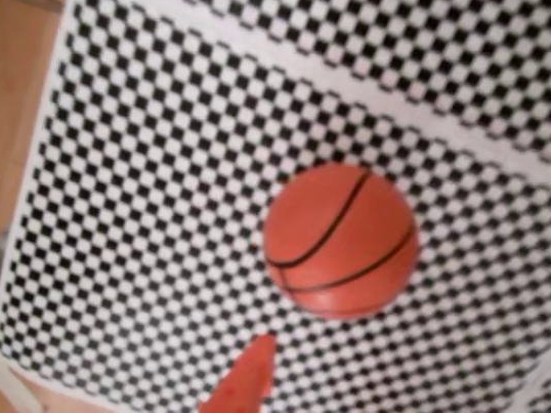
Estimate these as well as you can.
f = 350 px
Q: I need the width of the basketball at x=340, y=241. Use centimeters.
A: ~5 centimeters.
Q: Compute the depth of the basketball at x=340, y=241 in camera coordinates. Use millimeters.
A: ~114 millimeters.
